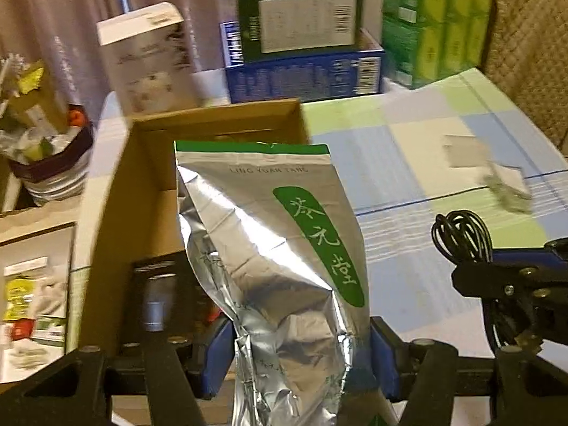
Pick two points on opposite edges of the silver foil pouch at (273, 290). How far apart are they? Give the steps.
Real size ≈ 5.6 cm
Endpoints: (215, 301), (365, 274)
Apparent size = √((365 − 215)² + (301 − 274)²) = 152 px
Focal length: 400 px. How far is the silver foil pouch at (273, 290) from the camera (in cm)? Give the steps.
Depth = focal length × real size ÷ apparent size = 400 × 5.6 ÷ 152 = 14.7 cm
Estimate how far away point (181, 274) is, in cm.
38.5
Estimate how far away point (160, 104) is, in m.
0.625
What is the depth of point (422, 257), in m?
0.472
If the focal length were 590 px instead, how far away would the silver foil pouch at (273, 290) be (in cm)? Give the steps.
Depth = focal length × real size ÷ apparent size = 590 × 5.6 ÷ 152 = 21.7 cm
